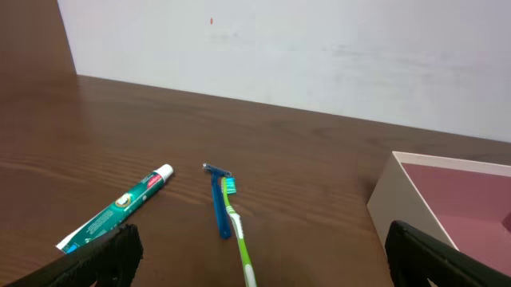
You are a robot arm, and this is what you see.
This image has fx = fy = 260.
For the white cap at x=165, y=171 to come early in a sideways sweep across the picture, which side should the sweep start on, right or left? left
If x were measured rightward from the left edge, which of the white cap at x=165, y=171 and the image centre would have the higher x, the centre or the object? the centre
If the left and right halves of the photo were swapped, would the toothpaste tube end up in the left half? no
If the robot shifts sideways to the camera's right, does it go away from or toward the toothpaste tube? away from
